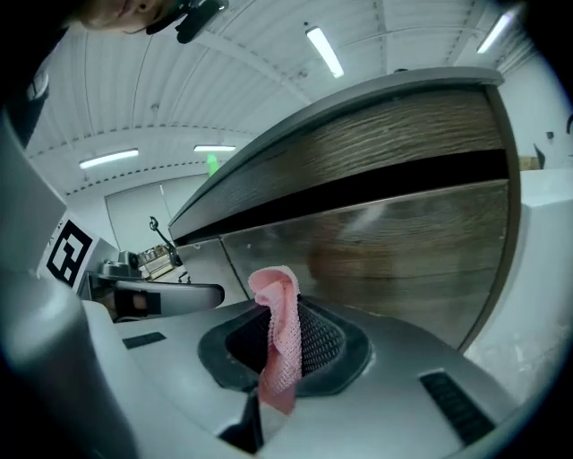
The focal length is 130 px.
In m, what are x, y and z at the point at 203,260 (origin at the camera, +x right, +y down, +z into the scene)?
(-0.217, 0.081, 0.315)

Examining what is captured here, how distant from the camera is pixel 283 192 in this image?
0.130m

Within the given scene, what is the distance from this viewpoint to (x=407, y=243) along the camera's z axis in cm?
9.0

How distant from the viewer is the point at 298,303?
0.293 feet

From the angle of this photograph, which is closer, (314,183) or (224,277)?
(314,183)

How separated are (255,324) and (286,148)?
0.138m

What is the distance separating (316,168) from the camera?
10.7 cm

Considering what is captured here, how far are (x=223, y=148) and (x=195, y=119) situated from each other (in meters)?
1.115

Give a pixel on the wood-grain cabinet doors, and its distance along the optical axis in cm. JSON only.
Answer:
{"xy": [402, 259], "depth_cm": 9.6}

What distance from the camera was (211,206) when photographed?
0.674ft

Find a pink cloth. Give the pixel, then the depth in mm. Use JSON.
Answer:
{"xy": [279, 339], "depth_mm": 82}

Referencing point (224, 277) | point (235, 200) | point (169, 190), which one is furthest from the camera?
point (169, 190)

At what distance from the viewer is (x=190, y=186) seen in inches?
149.26

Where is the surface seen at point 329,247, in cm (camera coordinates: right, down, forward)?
(4.2, 1.8, 12.9)

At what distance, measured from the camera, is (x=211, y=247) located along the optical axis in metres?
0.265

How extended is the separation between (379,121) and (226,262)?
0.973 feet

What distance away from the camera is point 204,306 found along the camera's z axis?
0.385ft

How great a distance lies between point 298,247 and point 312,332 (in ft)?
0.286

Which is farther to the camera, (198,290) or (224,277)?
(224,277)
